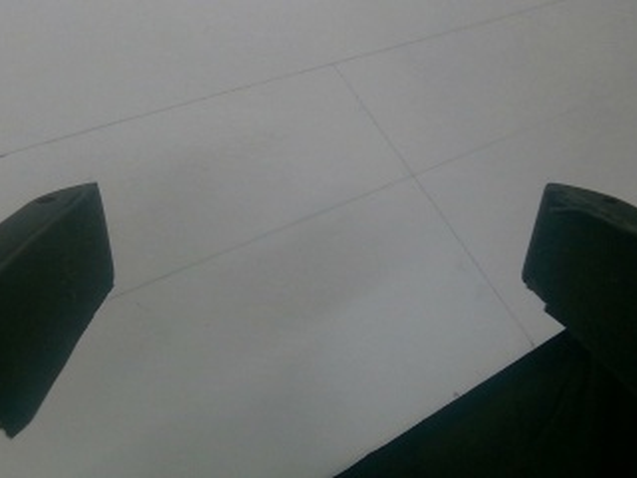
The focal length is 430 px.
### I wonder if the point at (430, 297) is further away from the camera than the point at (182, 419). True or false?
true

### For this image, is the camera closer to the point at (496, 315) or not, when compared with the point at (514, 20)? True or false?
true

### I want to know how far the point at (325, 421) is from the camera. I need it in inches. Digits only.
7.1

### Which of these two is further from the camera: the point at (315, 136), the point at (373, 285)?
point at (315, 136)

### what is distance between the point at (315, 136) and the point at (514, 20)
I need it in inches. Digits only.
8.0

